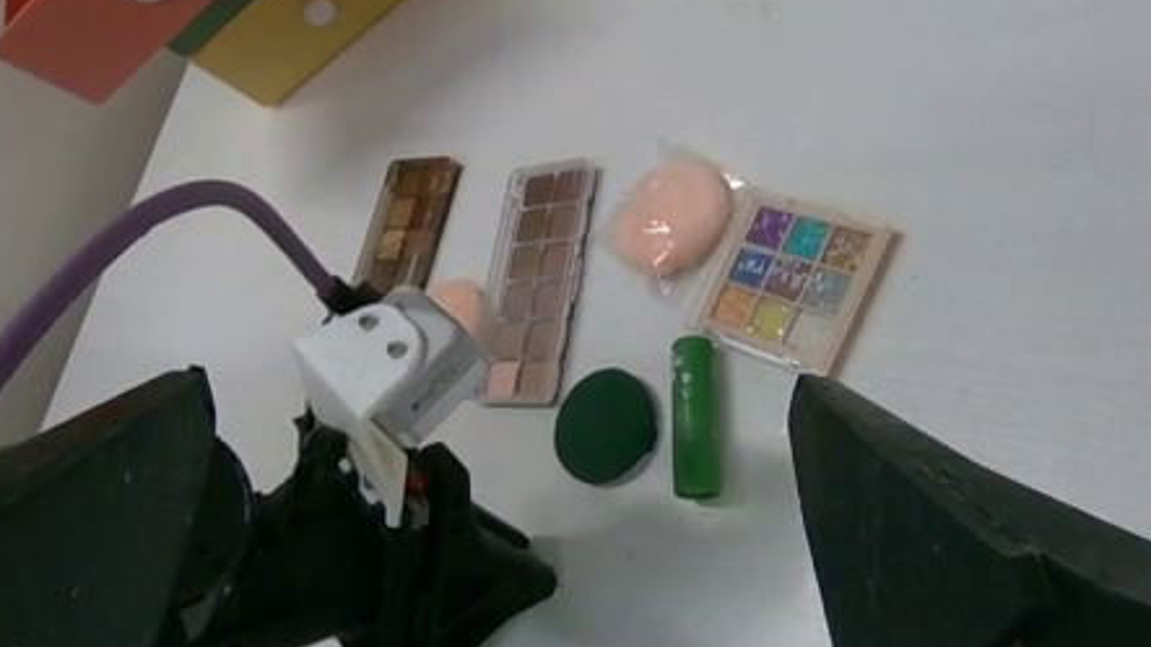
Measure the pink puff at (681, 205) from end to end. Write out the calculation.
Actual size ~ 5.9 cm
Edge pixels: (637, 270), (710, 165)
Size in pixels = sqrt((710 - 637)**2 + (270 - 165)**2) = 128 px
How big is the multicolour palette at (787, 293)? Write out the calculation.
Actual size ~ 6.7 cm
Edge pixels: (764, 354), (820, 208)
Size in pixels = sqrt((820 - 764)**2 + (354 - 208)**2) = 156 px
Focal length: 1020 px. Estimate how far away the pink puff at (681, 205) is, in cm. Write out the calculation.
Depth = focal length * actual size / size in pixels = 1020 * 5.9 / 128 = 47.0 cm
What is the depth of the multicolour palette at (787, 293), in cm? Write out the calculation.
Depth = focal length * actual size / size in pixels = 1020 * 6.7 / 156 = 43.8 cm
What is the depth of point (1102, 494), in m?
0.333
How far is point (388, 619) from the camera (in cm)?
36.1
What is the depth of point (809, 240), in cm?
43.2
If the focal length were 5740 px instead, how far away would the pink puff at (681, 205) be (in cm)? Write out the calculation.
Depth = focal length * actual size / size in pixels = 5740 * 5.9 / 128 = 264.6 cm
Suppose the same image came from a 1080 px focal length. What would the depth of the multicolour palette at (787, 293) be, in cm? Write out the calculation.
Depth = focal length * actual size / size in pixels = 1080 * 6.7 / 156 = 46.4 cm
